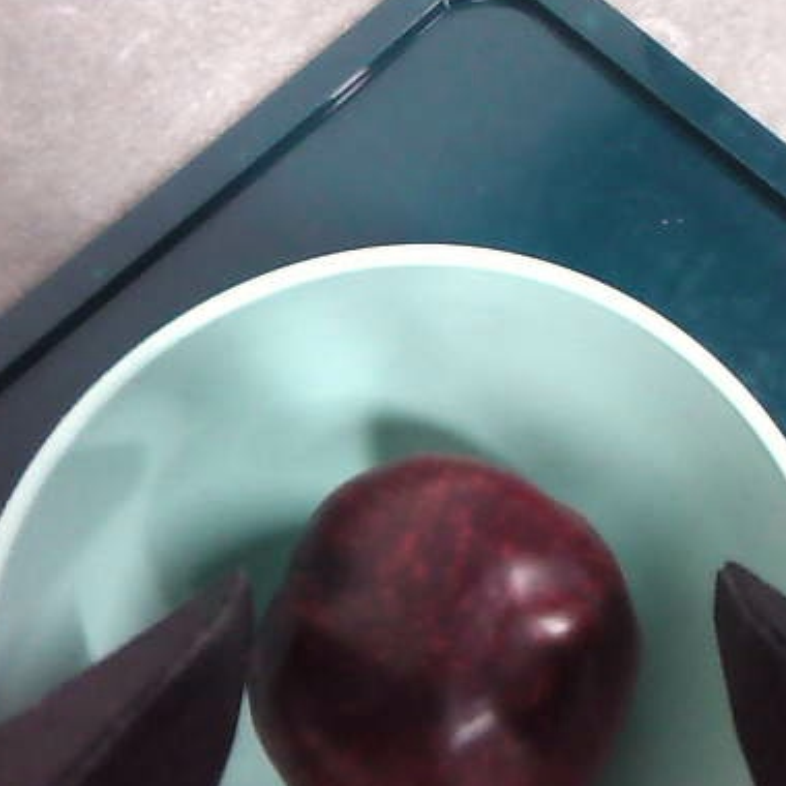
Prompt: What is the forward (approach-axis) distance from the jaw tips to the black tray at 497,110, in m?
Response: About 0.125 meters, forward only.

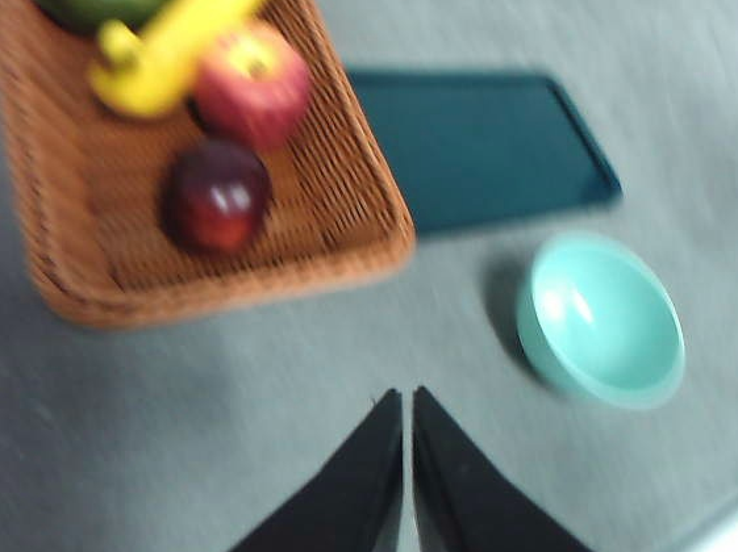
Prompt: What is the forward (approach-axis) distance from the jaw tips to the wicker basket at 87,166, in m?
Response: About 0.246 meters, forward only.

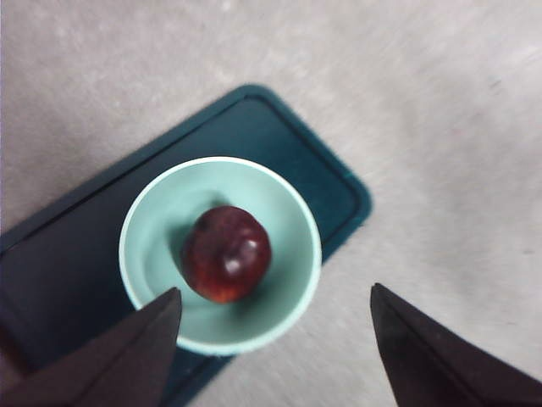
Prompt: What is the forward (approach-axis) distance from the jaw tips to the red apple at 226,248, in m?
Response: About 0.107 meters, forward only.

